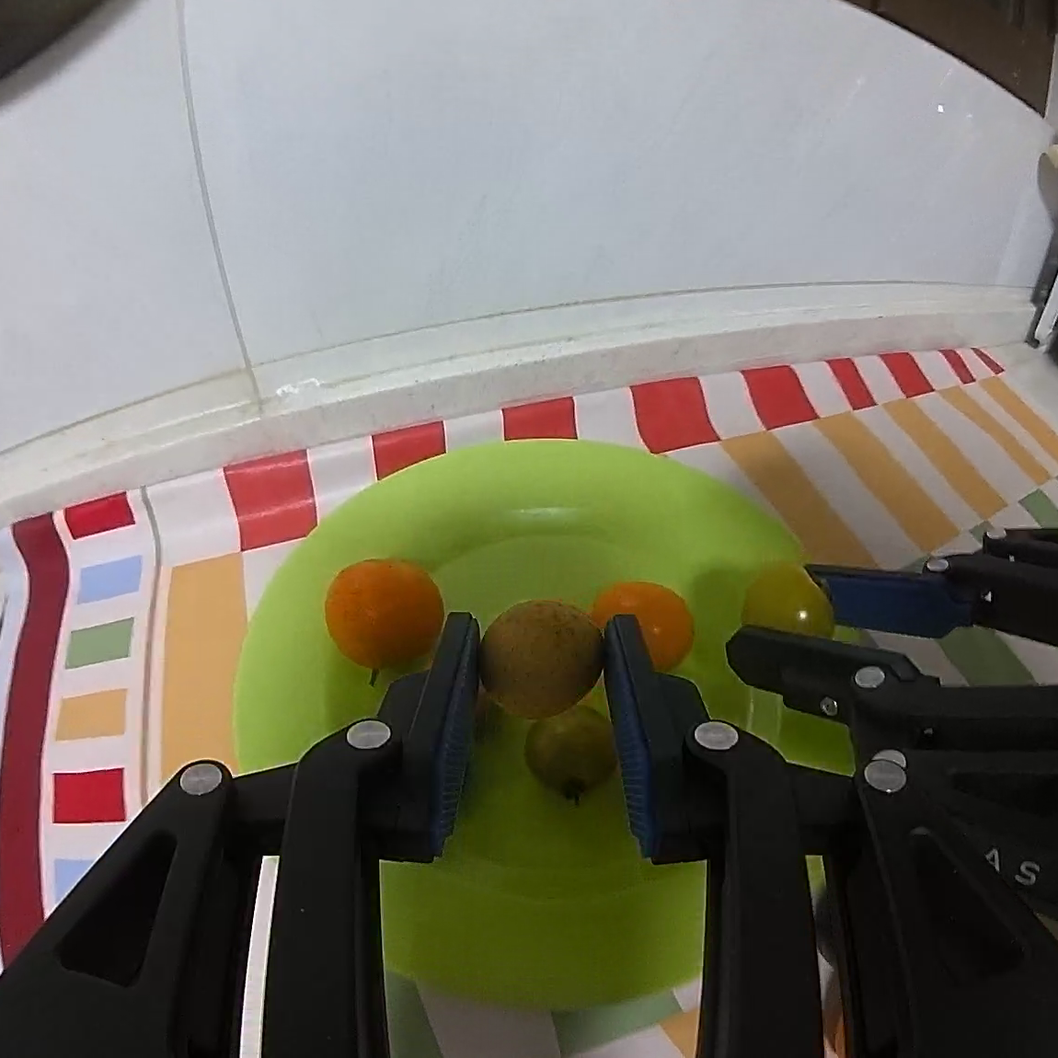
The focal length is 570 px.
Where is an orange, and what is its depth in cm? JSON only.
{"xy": [662, 615], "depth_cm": 17.7}
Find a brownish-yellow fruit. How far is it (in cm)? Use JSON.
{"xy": [539, 652], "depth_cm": 10.7}
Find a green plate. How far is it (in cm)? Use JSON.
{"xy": [539, 906], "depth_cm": 12.7}
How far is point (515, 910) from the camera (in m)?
0.13
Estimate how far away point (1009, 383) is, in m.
0.36
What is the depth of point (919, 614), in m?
0.13
